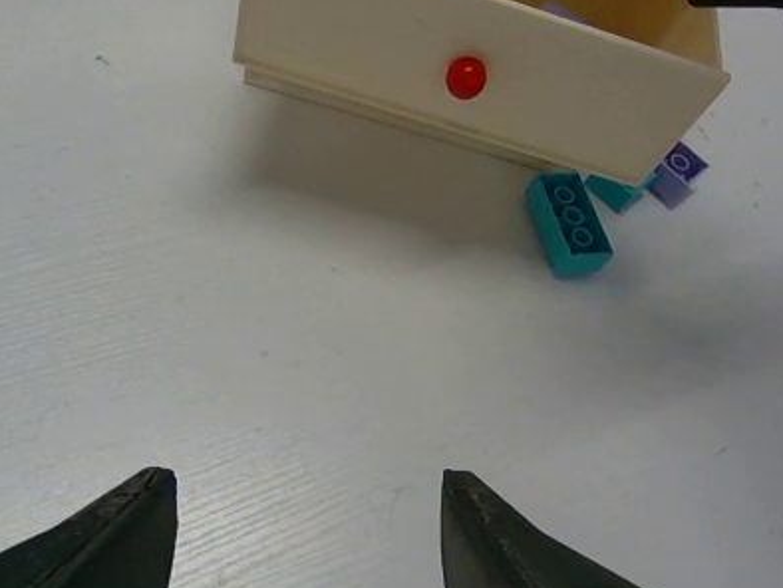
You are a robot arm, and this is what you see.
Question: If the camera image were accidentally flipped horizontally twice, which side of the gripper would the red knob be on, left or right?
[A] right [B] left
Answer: [A] right

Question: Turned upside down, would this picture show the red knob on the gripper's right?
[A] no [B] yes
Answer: [A] no

